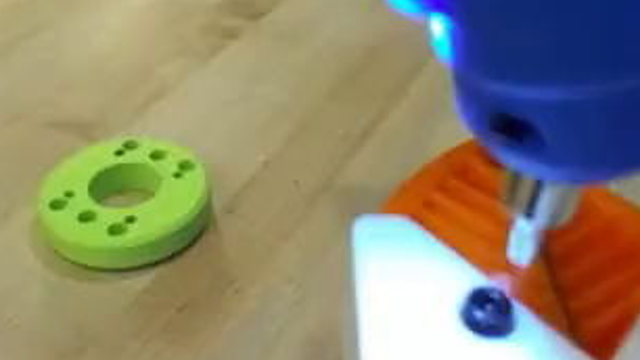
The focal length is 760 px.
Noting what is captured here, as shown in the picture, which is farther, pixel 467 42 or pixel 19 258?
pixel 19 258

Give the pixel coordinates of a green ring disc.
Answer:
[124, 199]

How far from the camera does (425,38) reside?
1.881 feet

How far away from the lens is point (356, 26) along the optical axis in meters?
0.584

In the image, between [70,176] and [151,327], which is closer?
[151,327]

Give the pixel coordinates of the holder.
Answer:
(410, 358)

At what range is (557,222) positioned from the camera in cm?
11.5

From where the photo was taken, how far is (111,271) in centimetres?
38.4

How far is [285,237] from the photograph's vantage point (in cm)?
40.7

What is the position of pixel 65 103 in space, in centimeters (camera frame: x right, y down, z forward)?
(-16.5, -5.0, 49.2)

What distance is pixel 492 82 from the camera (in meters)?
0.113

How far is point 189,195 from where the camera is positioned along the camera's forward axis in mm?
397

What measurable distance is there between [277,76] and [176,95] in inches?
2.78

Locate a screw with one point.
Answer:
(488, 310)

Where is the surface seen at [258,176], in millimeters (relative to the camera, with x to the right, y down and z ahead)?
(-36, -2, 443)

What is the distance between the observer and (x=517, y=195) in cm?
11.5

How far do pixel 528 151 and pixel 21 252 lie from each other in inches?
13.00

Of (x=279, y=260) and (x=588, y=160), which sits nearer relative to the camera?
(x=588, y=160)

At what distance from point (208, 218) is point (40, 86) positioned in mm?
177

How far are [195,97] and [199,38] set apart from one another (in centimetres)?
7.8
